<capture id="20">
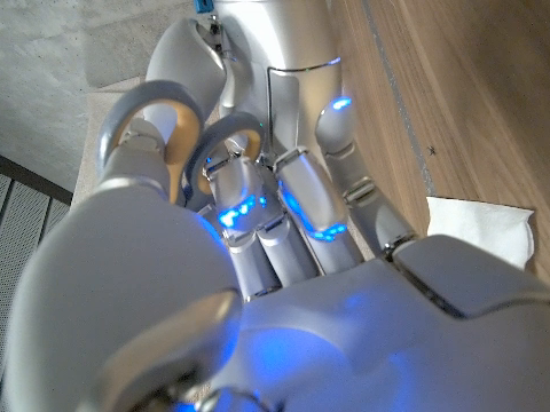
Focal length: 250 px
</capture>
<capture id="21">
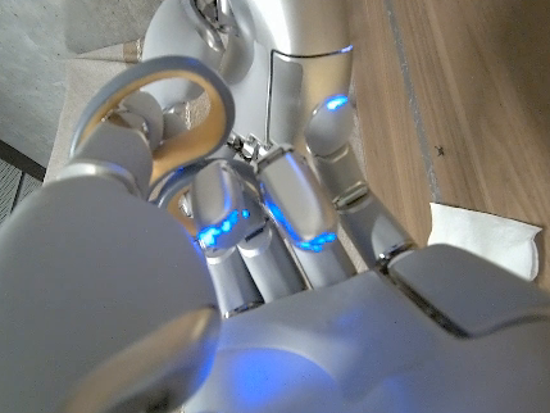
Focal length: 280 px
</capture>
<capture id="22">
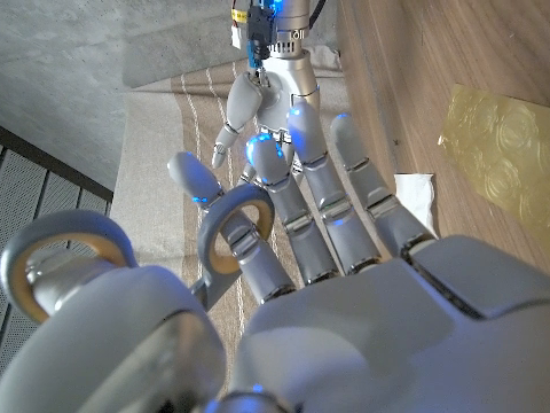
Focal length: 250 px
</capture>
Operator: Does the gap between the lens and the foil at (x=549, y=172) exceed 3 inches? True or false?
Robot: True
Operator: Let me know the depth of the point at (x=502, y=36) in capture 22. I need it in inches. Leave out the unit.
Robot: 7.6
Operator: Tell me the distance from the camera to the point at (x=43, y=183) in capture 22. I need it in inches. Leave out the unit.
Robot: 55.1
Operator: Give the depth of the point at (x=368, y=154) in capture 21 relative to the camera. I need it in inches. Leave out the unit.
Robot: 24.7
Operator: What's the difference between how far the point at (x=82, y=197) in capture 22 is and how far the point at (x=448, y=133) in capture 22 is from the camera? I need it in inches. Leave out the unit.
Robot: 51.8
